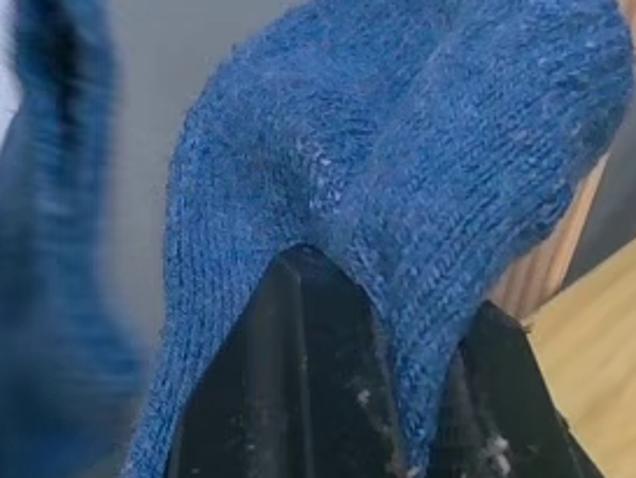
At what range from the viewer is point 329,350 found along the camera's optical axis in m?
0.070

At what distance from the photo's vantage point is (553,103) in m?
0.081

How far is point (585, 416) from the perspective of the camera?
1.295ft

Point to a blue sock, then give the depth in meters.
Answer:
(411, 124), 0.087 meters

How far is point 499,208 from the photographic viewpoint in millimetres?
77

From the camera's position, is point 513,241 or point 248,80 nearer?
point 513,241

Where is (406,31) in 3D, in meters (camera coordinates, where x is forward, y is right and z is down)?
(0.108, 0.010, -0.024)

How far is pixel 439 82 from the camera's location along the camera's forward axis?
0.294ft

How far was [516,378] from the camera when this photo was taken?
0.072 meters

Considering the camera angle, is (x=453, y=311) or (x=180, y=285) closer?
(x=453, y=311)

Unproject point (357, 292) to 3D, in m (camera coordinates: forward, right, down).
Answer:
(0.076, 0.003, 0.004)

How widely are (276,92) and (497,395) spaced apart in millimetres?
54

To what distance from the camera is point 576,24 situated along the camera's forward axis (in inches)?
3.29

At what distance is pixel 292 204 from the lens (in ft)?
0.319

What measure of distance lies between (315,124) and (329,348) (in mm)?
40
